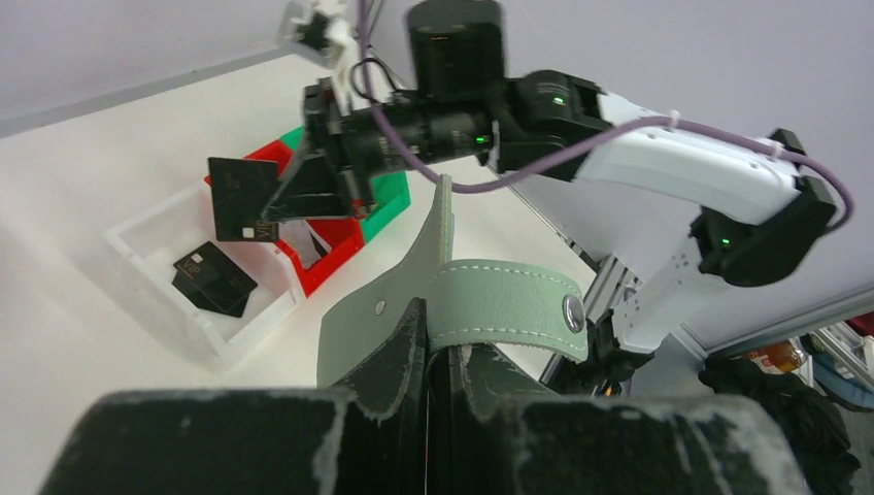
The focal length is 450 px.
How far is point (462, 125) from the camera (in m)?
0.347
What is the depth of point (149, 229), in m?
0.485
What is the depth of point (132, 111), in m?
0.606
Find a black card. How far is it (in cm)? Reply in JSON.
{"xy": [213, 283], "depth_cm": 53.6}
